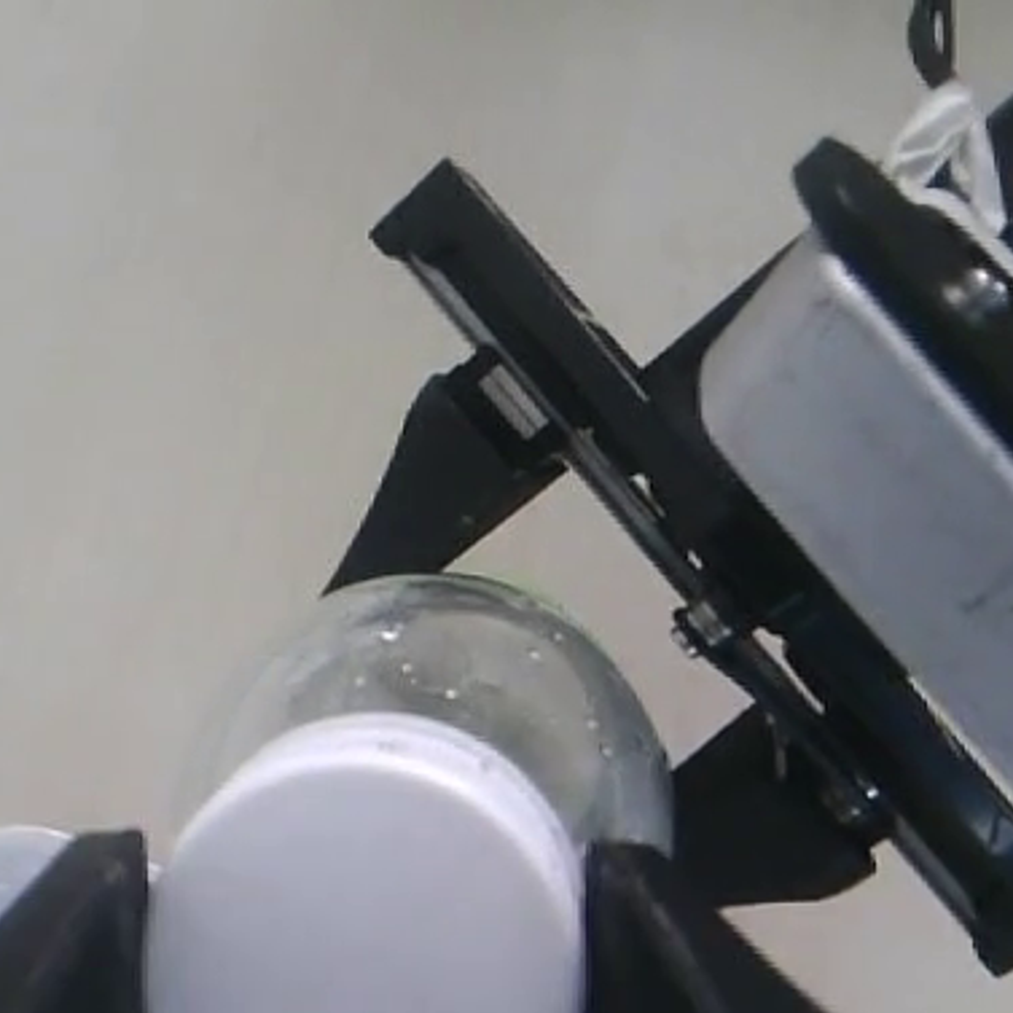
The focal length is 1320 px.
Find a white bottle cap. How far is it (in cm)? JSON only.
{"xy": [364, 939], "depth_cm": 10.5}
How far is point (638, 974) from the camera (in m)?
0.100
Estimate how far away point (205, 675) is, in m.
0.339
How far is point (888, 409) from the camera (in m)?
0.134
